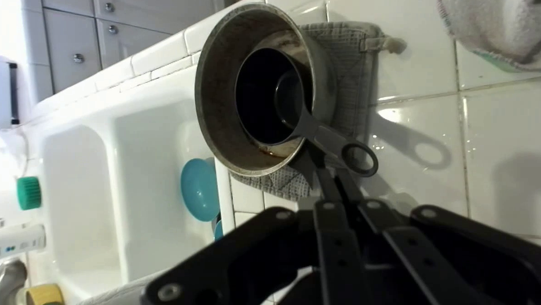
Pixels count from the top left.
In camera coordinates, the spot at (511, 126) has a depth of 24.3 centimetres.
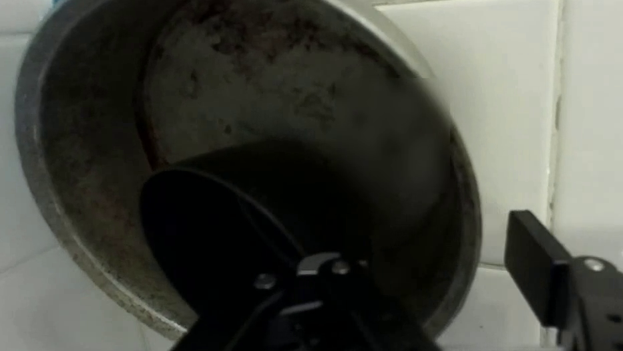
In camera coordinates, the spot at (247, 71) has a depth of 21.5 centimetres.
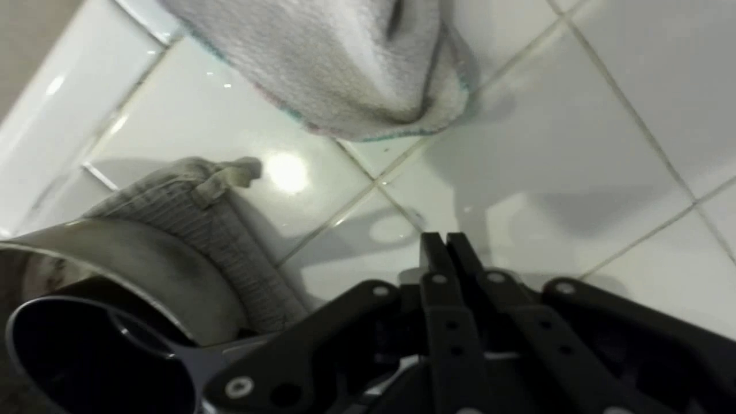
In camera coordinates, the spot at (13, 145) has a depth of 22.3 centimetres.
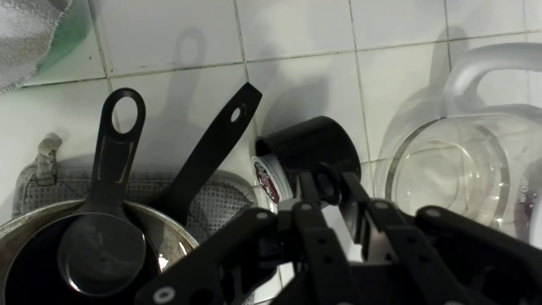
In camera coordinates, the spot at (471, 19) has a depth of 33.1 centimetres.
